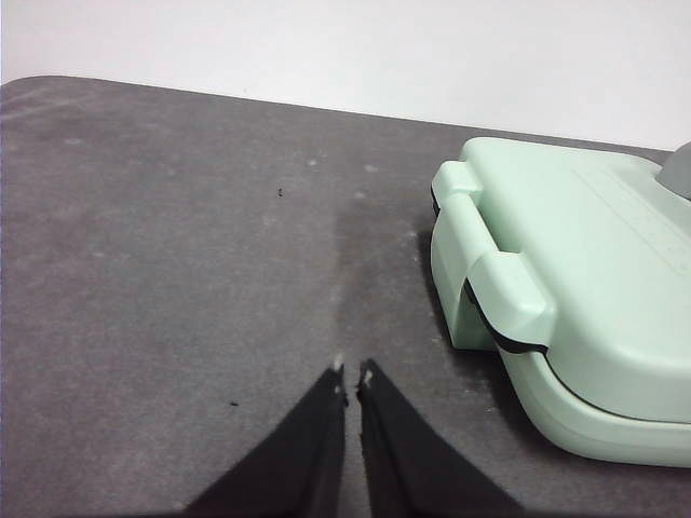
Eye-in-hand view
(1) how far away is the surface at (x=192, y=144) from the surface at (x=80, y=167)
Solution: Looks like 4.5 inches.
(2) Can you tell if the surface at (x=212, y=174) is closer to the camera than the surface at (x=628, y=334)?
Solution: No.
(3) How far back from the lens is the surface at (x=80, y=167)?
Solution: Depth: 17.5 inches.
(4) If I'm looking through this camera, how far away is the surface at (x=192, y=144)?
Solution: 20.5 inches.
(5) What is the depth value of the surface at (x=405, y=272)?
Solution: The depth is 14.7 inches.
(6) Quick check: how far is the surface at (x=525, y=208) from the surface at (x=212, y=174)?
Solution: ~11.8 inches
